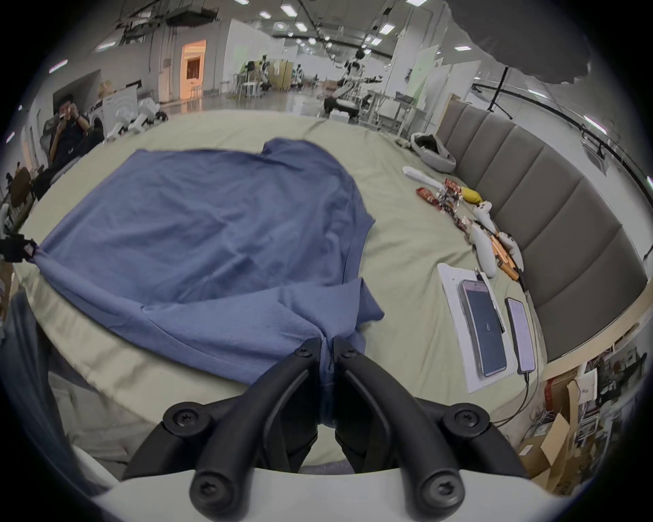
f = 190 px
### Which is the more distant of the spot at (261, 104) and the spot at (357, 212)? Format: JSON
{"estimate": "spot at (261, 104)"}

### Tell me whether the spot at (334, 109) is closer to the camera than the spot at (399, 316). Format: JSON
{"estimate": false}

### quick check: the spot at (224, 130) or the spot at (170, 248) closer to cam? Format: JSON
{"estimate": "spot at (170, 248)"}

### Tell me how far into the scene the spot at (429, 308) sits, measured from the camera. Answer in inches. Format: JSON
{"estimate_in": 9.3}

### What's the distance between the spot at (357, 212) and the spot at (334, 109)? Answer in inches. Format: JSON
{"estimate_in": 149.4}

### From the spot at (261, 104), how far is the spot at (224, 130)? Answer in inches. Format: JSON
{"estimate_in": 165.1}

